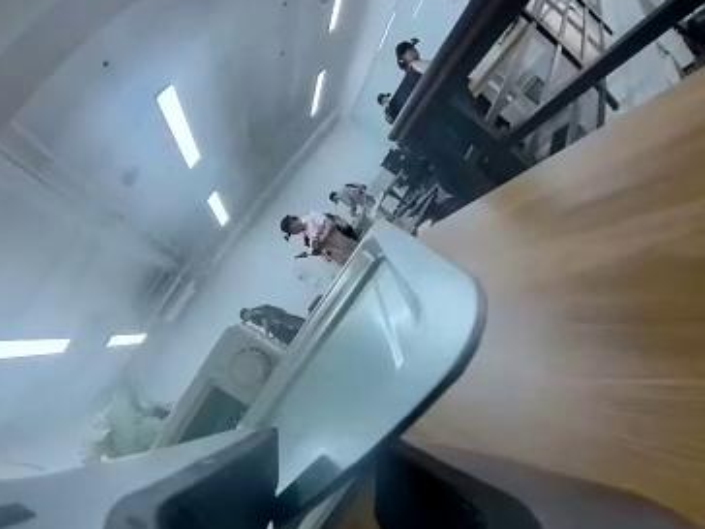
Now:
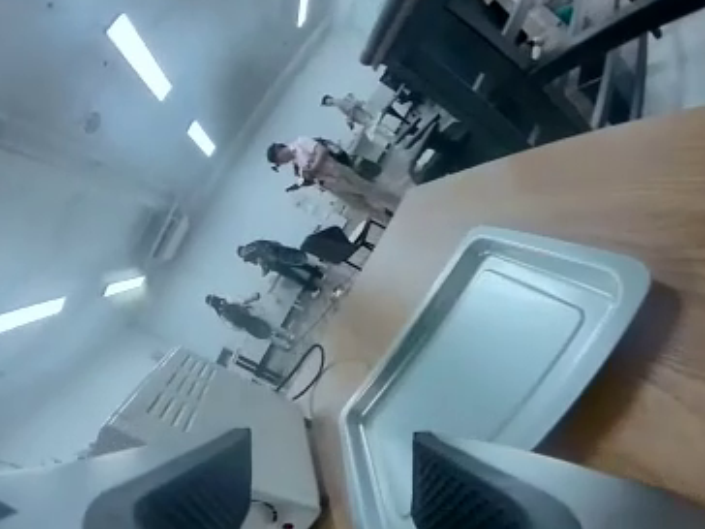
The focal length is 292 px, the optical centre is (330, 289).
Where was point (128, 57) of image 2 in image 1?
[170, 123]
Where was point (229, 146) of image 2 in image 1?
[240, 220]
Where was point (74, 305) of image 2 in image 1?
[76, 348]
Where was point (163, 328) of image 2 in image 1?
[154, 388]
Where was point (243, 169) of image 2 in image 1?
[249, 243]
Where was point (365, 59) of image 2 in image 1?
[393, 137]
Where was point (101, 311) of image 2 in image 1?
[101, 360]
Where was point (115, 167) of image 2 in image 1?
[136, 223]
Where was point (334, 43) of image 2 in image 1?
[339, 133]
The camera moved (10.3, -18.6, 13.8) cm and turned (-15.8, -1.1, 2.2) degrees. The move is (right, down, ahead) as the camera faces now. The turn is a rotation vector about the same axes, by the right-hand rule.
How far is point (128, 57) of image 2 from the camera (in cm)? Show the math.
Match in image 1: (170, 123)
Lens distortion: too large to triangulate
Depth by eye: about 167.9 cm
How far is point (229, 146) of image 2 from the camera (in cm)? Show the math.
Match in image 1: (240, 220)
Lens distortion: too large to triangulate
Depth by eye: about 484.2 cm
